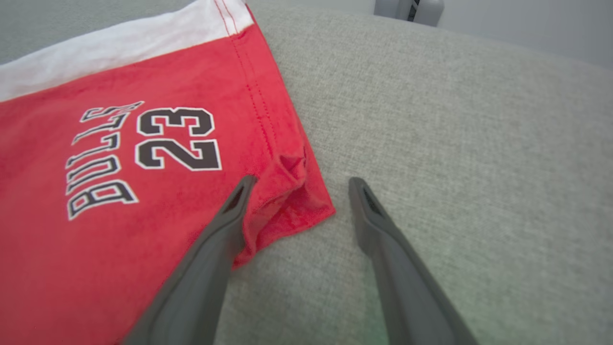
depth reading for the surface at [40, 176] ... 10.0 centimetres
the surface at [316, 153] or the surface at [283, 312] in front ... the surface at [283, 312]
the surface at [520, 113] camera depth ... 12.1 centimetres
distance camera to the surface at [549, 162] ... 10.7 centimetres
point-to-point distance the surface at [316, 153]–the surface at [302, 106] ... 3.0 centimetres
